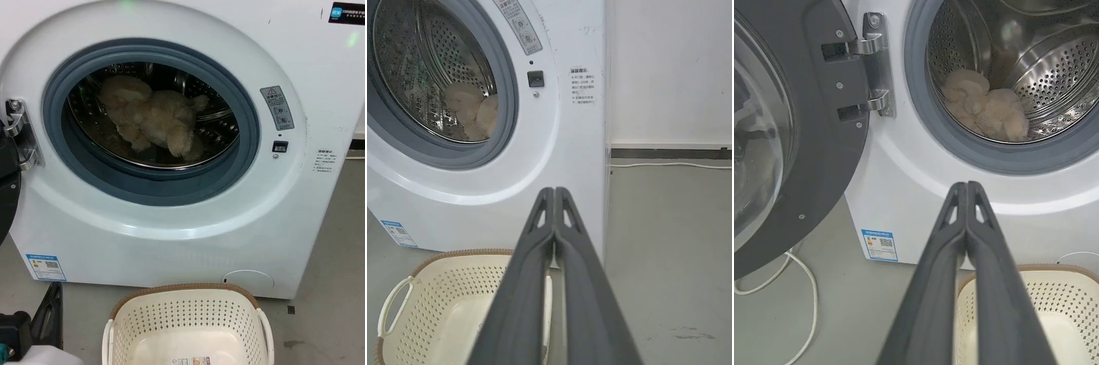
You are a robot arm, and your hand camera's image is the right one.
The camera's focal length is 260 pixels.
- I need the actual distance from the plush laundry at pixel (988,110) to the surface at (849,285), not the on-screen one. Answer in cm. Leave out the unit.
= 53.1
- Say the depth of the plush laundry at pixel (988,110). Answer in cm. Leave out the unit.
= 60.2
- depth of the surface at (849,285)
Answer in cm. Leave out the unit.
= 65.5
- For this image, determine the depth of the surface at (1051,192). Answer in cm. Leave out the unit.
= 43.1
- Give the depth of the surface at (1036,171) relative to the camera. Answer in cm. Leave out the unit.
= 41.5
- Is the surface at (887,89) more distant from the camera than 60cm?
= no
